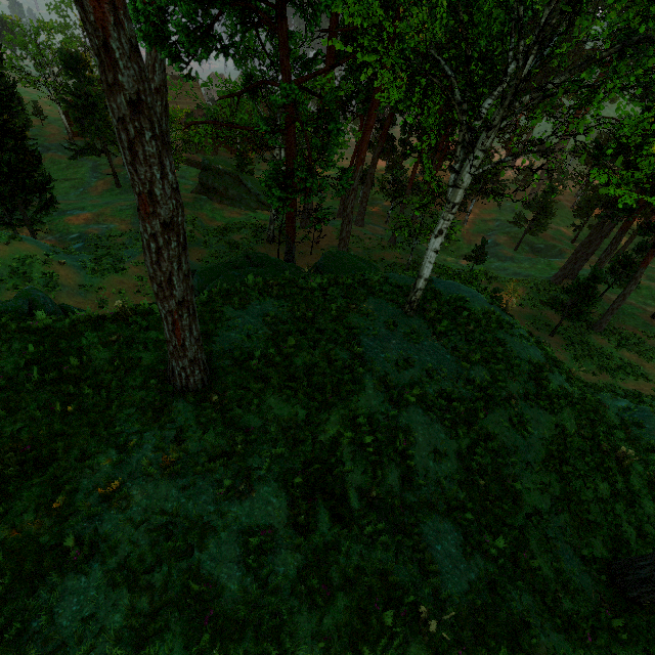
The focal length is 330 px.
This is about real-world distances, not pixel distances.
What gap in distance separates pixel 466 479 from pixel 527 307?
25.2 metres

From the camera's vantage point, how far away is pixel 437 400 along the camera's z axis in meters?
10.3

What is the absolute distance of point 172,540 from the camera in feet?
20.5

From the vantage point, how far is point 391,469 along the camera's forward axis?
28.5ft

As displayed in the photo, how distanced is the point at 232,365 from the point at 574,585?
1115cm

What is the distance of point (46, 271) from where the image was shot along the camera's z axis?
2016 centimetres

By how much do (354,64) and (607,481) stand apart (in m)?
35.3

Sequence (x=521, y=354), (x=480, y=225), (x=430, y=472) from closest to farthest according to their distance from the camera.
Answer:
(x=430, y=472) < (x=521, y=354) < (x=480, y=225)

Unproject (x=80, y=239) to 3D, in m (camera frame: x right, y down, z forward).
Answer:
(-23.17, -8.20, 30.70)

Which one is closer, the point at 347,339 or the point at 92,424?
the point at 92,424

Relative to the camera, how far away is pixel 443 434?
9.83 metres

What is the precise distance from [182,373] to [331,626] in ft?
19.9

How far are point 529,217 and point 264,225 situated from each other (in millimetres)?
41298

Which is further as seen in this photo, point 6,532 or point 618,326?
point 618,326

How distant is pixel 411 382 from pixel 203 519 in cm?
672

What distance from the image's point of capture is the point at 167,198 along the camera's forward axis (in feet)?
17.8

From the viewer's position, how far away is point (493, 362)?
38.9ft

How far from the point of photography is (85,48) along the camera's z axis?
198ft

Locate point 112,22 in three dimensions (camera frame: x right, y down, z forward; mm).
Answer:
(-2543, -3606, 3865)

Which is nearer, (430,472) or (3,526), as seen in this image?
(3,526)

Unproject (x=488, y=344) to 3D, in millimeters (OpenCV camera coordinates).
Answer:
(6114, 641, 12422)

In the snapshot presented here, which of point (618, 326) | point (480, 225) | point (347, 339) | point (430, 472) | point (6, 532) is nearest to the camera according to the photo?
point (6, 532)

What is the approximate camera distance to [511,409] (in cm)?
1112
